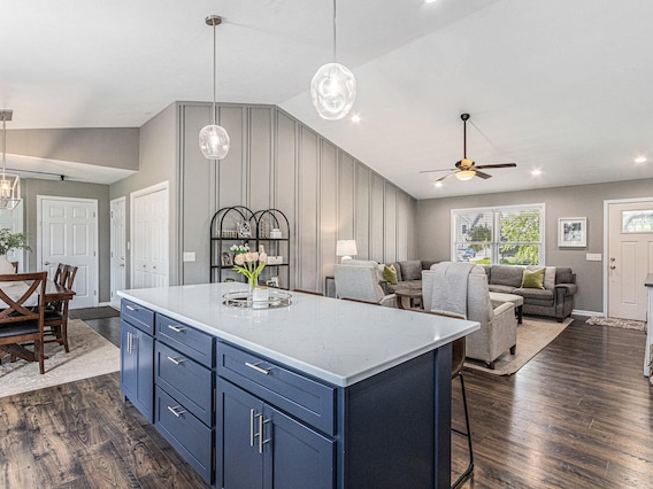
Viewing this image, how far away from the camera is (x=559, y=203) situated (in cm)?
697

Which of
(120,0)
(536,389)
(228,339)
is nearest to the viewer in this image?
(228,339)

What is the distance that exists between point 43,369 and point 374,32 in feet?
14.7

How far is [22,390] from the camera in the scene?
308 cm

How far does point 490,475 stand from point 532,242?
20.3 ft

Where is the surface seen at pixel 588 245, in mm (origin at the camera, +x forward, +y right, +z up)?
(6688, 4570, -11)

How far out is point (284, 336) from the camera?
156 centimetres

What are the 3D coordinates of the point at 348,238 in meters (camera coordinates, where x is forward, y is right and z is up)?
(6.93, 0.41, 0.12)

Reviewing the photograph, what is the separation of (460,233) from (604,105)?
401cm

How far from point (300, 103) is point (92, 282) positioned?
4.98 metres

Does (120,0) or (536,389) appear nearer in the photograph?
(120,0)

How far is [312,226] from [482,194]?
12.7 feet

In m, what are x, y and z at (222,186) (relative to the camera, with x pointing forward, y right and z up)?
(5.19, -1.46, 0.81)

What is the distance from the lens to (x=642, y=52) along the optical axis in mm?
3632

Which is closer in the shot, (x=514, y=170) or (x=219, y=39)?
(x=219, y=39)

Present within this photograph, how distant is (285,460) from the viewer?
1353 mm

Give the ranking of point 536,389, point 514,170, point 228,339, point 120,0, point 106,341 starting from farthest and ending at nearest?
1. point 514,170
2. point 106,341
3. point 536,389
4. point 120,0
5. point 228,339

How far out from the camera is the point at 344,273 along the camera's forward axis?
5.02 meters

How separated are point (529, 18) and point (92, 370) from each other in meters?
5.24

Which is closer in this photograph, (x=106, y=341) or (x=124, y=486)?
(x=124, y=486)

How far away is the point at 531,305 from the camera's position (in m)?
6.43

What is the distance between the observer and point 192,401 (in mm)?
1879

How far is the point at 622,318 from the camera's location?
6.37m
